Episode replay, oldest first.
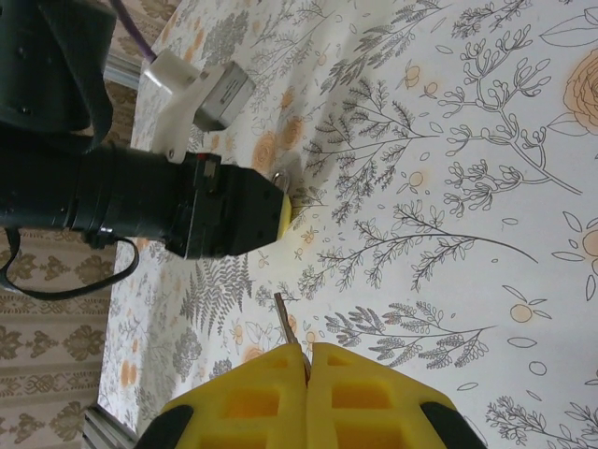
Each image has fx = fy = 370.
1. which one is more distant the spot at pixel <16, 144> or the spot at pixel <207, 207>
The farther one is the spot at pixel <207, 207>.
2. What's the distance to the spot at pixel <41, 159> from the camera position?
Approximately 180 mm.
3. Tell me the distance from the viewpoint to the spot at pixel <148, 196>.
Roughly 214 mm.
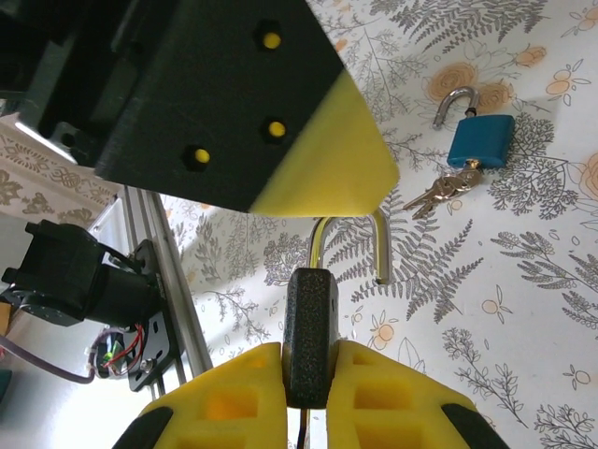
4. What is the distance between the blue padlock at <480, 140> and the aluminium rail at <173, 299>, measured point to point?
My estimate is 345 mm.
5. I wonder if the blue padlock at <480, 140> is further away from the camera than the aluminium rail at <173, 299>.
no
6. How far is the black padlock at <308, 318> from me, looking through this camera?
About 85 mm.
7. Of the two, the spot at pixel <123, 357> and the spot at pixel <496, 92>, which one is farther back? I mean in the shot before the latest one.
The spot at pixel <123, 357>.
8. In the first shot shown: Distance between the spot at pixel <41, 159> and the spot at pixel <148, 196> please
That's roughly 54 mm.
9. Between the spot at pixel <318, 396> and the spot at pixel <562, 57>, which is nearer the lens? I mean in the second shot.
The spot at pixel <318, 396> is in front.
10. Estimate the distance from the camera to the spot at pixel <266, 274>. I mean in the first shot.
Roughly 312 mm from the viewpoint.
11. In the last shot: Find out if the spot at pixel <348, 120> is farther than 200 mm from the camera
no
